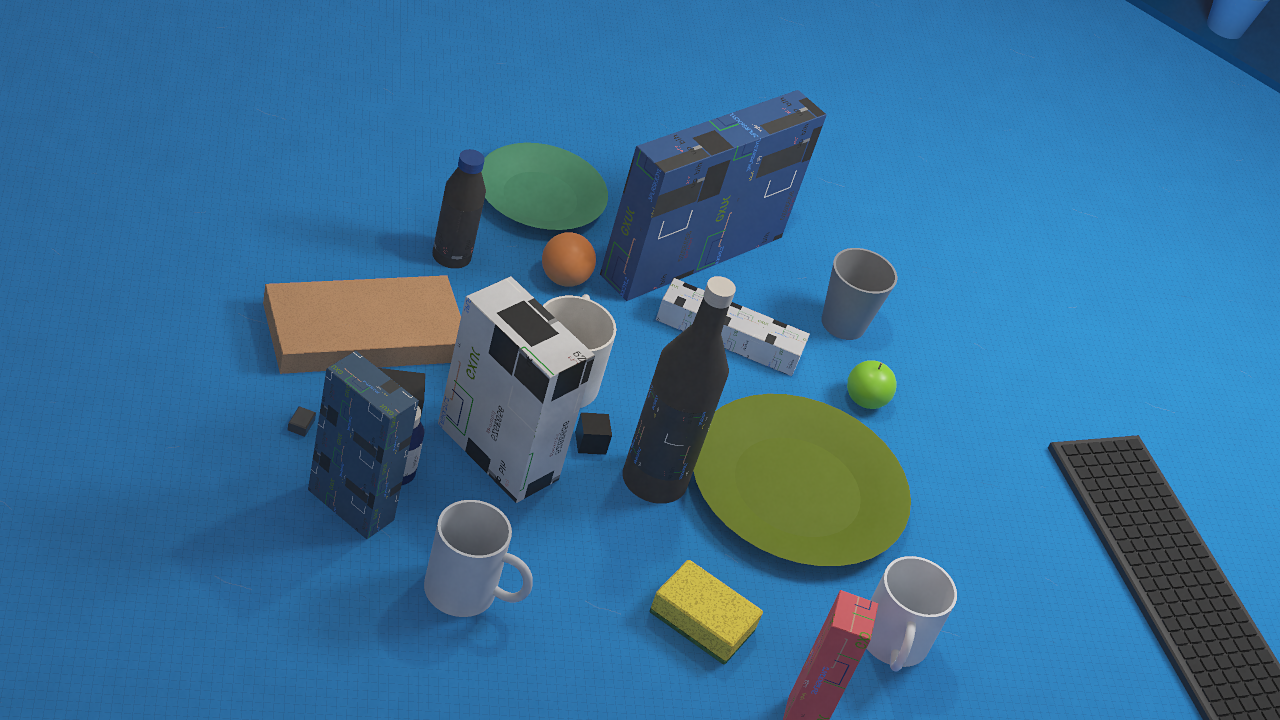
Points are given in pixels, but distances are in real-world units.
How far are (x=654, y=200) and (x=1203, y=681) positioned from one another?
32.61 inches

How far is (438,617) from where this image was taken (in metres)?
1.906

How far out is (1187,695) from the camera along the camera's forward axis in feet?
6.760

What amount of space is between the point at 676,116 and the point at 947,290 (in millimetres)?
458

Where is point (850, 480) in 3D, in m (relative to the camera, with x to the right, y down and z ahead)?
(0.246, 0.141, 2.173)

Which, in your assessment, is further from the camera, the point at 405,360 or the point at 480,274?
the point at 480,274

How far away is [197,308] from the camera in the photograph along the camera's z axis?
2.139 meters

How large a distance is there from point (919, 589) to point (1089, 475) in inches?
13.83

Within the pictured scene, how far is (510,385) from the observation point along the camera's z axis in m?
1.959

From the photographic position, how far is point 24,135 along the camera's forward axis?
7.479ft

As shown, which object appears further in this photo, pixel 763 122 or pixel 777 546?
pixel 763 122

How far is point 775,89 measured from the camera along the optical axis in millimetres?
2711

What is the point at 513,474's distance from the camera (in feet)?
6.625

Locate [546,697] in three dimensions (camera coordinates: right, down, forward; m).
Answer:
(-0.094, 0.339, 1.867)

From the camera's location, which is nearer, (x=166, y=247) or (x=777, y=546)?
(x=777, y=546)

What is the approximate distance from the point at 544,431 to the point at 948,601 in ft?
1.534

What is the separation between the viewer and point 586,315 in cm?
216.8
